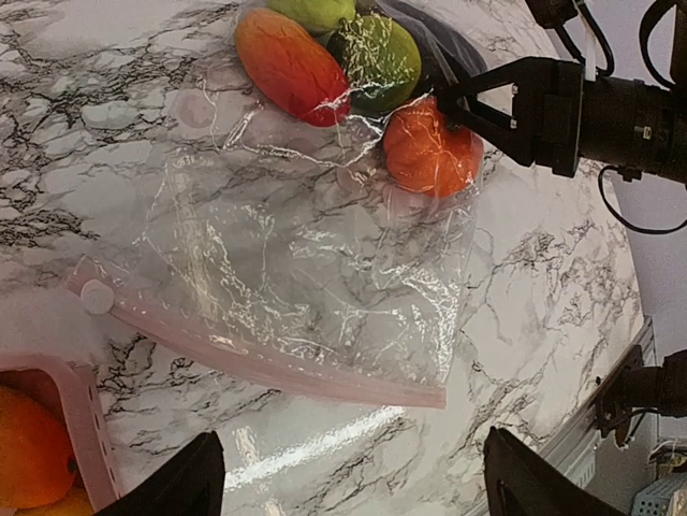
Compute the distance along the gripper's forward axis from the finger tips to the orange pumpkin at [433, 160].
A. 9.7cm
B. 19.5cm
B.
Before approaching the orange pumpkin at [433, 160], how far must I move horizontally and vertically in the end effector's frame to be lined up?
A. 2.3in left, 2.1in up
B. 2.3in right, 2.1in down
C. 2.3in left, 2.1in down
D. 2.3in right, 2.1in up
D.
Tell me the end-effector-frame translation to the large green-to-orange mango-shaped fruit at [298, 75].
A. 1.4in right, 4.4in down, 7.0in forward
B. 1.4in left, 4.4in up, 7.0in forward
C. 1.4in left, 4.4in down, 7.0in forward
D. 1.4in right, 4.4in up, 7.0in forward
B.
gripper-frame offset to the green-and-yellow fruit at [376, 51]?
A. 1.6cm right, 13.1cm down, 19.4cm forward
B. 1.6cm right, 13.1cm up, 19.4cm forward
B.
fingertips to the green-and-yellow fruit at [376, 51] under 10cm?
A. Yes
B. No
B.
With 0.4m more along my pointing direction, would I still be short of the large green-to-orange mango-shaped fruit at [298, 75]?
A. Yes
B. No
B.
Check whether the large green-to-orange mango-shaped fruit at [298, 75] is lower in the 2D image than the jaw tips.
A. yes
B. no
B.
